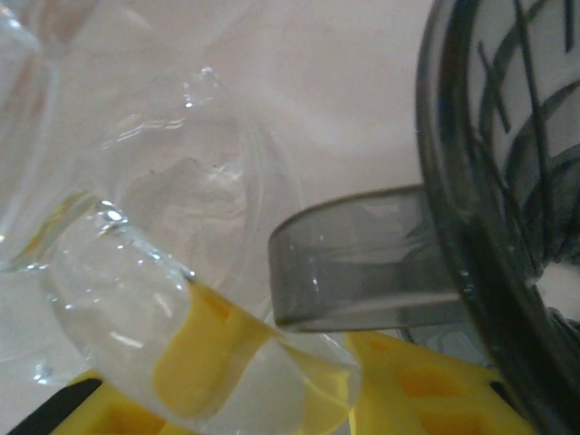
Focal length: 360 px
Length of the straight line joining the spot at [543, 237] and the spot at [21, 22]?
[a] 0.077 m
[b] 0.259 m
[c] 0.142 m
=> b
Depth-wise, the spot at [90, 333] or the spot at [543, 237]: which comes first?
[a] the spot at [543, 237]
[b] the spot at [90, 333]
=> a
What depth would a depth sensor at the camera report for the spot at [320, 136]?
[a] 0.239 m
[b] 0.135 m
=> b
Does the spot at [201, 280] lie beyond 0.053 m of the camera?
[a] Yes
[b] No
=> a
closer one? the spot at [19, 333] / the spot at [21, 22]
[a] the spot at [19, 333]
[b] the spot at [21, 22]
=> a
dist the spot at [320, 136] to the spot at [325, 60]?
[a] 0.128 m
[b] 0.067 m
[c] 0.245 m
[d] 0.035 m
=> d
